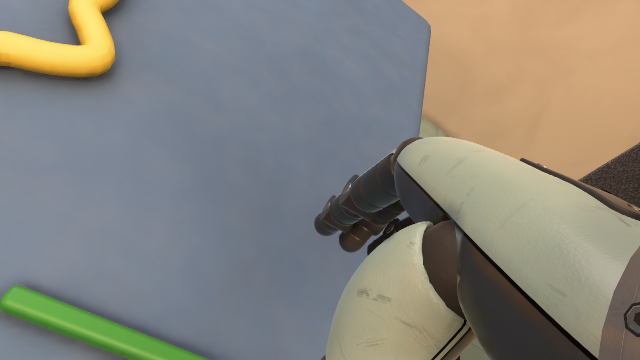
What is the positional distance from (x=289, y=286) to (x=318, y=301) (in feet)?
0.087

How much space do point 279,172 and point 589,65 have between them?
2.093 m

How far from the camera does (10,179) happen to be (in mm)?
245

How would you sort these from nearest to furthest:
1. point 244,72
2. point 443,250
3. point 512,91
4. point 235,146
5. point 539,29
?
point 443,250, point 235,146, point 244,72, point 539,29, point 512,91

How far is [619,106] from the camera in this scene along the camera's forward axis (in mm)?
1995

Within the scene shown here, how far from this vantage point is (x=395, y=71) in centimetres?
65.3

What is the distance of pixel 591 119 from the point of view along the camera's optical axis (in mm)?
2068

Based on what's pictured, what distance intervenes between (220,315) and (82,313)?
8.1 centimetres

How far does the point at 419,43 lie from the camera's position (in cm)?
79.7

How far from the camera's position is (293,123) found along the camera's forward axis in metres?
0.428

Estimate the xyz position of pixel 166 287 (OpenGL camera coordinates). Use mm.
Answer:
(-98, -68, -257)

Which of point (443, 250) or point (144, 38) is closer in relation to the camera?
point (443, 250)

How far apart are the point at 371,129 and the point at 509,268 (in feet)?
1.467

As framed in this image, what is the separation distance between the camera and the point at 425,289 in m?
0.084

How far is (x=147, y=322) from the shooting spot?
0.239m

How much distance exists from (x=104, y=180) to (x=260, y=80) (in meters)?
0.214

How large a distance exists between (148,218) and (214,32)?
254mm

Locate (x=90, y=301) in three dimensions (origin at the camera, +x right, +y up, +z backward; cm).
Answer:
(-13.0, -6.9, -23.0)

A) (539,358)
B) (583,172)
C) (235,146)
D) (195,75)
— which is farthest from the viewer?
(583,172)

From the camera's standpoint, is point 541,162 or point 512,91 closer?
point 512,91

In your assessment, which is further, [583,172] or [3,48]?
[583,172]

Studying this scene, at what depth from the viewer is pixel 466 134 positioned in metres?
2.292

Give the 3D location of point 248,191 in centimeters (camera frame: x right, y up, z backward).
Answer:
(-6.0, -1.0, -34.0)
